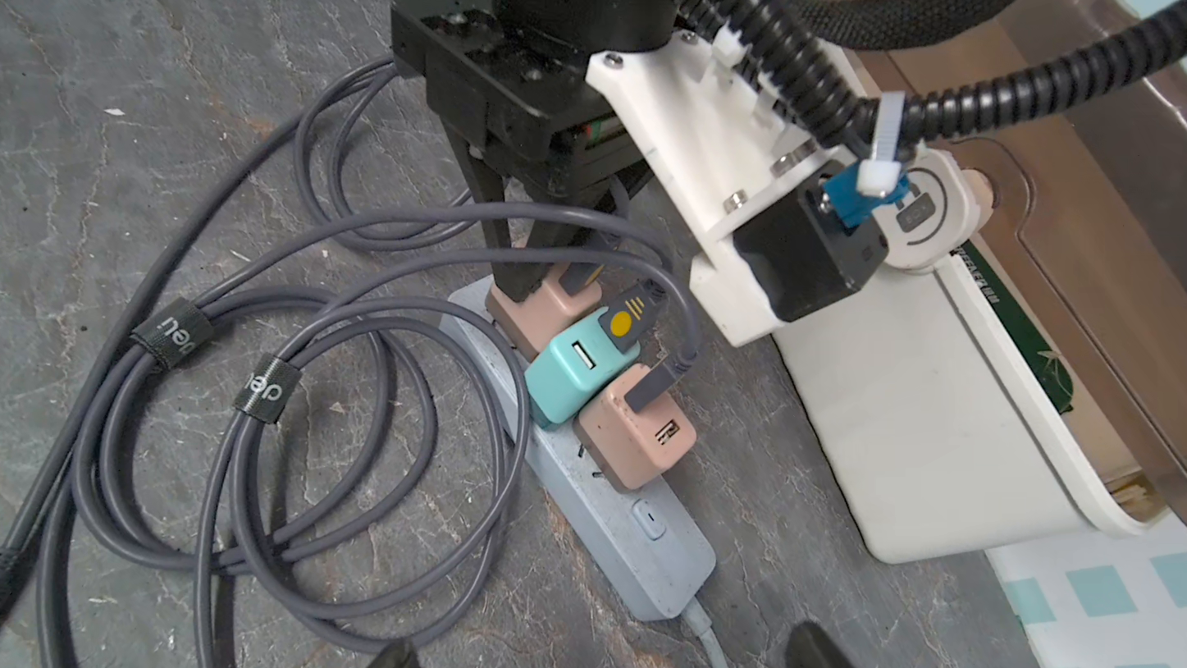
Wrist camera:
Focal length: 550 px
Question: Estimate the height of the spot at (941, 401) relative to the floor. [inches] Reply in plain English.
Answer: It's 3.8 inches up.

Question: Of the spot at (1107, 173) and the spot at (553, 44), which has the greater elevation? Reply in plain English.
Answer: The spot at (1107, 173) is higher.

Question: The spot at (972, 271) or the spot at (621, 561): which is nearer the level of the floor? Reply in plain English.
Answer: It's the spot at (621, 561).

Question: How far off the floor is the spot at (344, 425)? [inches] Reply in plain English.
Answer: Its height is 0.0 inches.

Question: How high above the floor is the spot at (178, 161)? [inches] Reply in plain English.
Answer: It's 0.0 inches up.

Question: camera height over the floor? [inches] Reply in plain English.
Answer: It's 9.8 inches up.

